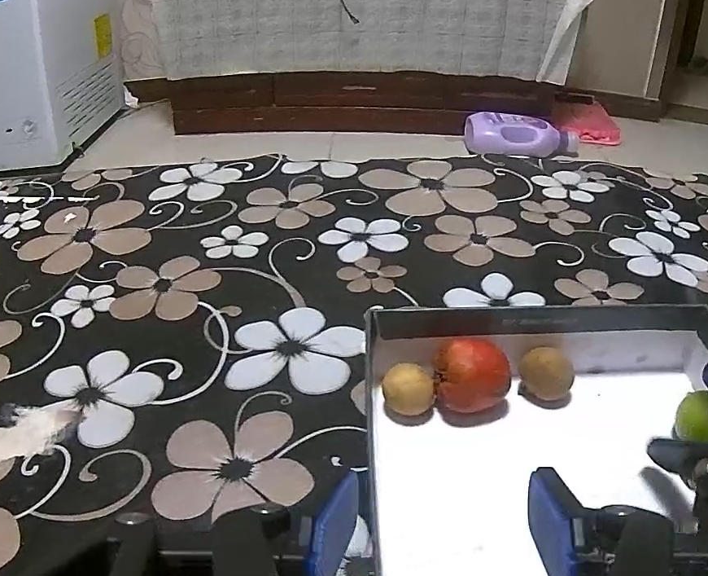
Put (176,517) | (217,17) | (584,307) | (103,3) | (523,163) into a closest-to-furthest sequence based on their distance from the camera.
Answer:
1. (176,517)
2. (584,307)
3. (523,163)
4. (217,17)
5. (103,3)

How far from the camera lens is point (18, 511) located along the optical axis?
8.93 inches

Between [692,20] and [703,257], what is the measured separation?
3.129 meters

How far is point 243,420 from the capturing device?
0.896 feet

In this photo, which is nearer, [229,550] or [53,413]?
[229,550]

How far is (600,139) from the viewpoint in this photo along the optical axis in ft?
5.735

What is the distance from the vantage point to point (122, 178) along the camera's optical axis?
1.604ft

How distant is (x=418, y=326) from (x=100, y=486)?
16.1 cm

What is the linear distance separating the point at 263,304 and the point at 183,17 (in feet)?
4.960

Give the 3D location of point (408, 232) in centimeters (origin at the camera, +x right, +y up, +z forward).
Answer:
(3.7, 3.8, 40.9)

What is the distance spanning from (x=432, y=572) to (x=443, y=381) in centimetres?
8.4

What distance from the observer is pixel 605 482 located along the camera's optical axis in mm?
234

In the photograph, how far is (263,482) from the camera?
9.63 inches

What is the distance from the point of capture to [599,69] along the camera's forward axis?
196.5 cm

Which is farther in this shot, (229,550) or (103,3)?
(103,3)

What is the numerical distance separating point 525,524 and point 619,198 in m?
0.328

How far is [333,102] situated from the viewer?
1.712m

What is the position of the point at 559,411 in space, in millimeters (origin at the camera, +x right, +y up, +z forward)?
(96, -57, 270)

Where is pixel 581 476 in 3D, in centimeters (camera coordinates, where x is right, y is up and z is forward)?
(9.6, -8.0, 23.7)

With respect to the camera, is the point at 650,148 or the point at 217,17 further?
the point at 650,148

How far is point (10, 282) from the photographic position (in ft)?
1.213

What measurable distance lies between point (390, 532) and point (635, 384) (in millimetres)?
150

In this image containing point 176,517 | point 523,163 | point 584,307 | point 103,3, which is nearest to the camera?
point 176,517
